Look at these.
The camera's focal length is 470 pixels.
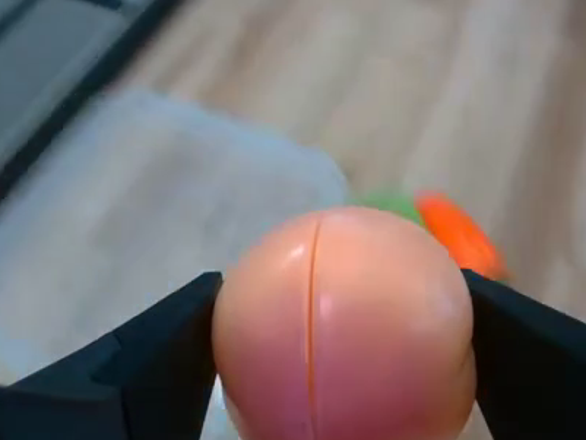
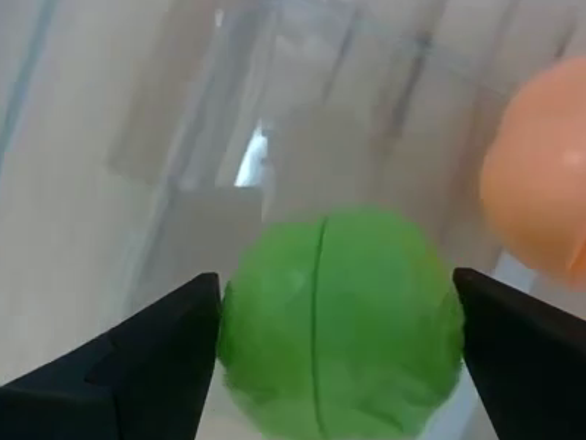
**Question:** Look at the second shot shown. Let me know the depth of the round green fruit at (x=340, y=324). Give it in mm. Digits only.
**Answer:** 78

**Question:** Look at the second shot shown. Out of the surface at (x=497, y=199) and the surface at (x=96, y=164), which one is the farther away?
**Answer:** surface at (x=96, y=164)

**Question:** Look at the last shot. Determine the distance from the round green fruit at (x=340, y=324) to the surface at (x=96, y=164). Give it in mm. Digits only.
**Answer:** 91

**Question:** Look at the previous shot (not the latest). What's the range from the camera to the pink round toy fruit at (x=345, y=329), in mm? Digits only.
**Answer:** 73

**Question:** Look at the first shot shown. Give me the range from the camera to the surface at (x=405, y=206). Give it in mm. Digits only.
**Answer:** 306

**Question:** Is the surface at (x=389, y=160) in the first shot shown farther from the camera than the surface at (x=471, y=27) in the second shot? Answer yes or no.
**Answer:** yes

